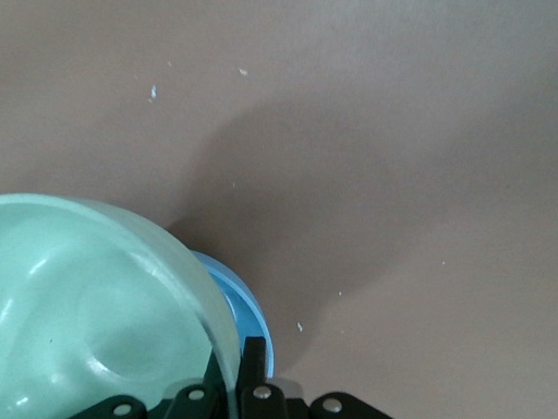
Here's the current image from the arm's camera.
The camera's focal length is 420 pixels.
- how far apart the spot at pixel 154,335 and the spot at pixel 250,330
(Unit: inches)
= 2.4
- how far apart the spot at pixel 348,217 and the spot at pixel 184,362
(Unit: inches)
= 5.4
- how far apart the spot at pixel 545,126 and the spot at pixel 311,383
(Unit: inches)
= 9.0
